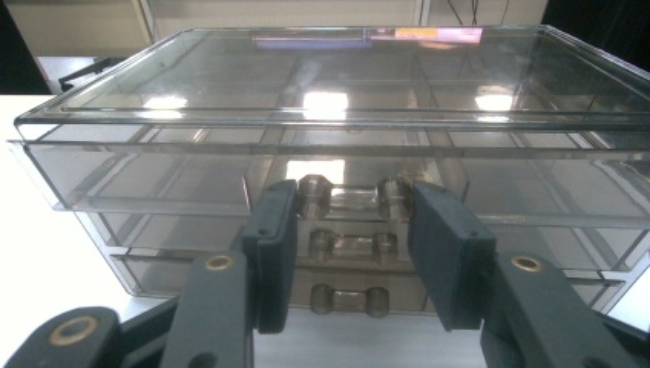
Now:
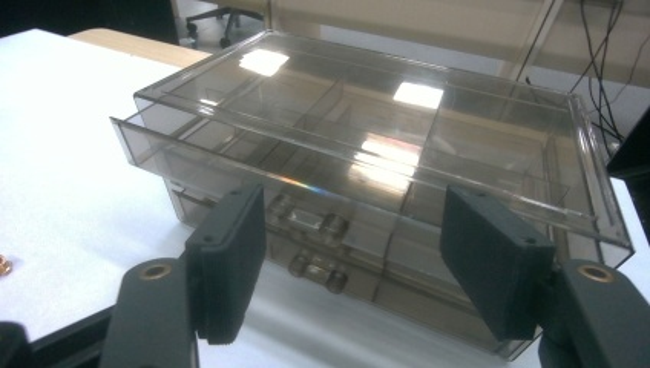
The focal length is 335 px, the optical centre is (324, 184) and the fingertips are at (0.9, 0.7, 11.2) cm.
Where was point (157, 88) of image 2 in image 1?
[55, 106]
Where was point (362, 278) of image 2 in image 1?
[406, 286]
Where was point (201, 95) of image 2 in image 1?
[133, 102]
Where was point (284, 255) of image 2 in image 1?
[301, 292]
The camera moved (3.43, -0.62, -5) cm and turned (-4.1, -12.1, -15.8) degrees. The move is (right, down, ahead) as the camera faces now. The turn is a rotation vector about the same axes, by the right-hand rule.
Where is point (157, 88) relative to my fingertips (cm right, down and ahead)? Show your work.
Match in image 1: (55, 106)
Lens distortion: small
Corrected for the turn = (55, 106) rotated by (4.1, 12.1, 15.8) degrees = (180, 37)
Shift in y = 37 − 88 = -51 px
Pixels from centre = 37 − 184 = -147 px
Depth = (focal length × move down − pixels from centre × move ahead) ÷ shift = (335 × (-0.62) − (-147) × (-5)) ÷ (-51) = (-207.7 − 735) ÷ (-51) = -942.7 ÷ (-51) = 18.5 cm
Right of the camera = (x − centre x) × depth ÷ focal length = (157 − 324) × 18.5 ÷ 335 = -9.2 cm
Down from the camera = (y − centre y) × depth ÷ focal length = (88 − 184) × 18.5 ÷ 335 = -5.3 cm
Offset = (right, down, depth) − fingertips = (-9.2, -5.3, 18.5) − (0.9, 0.7, 11.2) = (-10.1, -6.0, 7.3) cm
Between the fingers? no
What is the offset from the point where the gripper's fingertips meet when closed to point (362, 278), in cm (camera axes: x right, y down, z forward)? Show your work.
Match in image 1: (406, 286)
Lens distortion: small
Corrected for the turn = (406, 286) rotated by (4.1, 12.1, 15.8) degrees = (452, 296)
Shift in x = 452 − 362 = 90 px
Pixels from centre = 452 − 324 = 128 px
Depth = (focal length × move right − pixels from centre × move ahead) ÷ shift = (335 × 3.43 − 128 × (-5)) ÷ 90 = (1149.05 − (-640)) ÷ 90 = 1789.05 ÷ 90 = 19.9 cm
Right of the camera = (x − centre x) × depth ÷ focal length = (362 − 324) × 19.9 ÷ 335 = 2.3 cm
Down from the camera = (y − centre y) × depth ÷ focal length = (278 − 184) × 19.9 ÷ 335 = 5.6 cm
Offset = (right, down, depth) − fingertips = (2.3, 5.6, 19.9) − (0.9, 0.7, 11.2) = (1.4, 4.9, 8.7) cm
Between the fingers? no
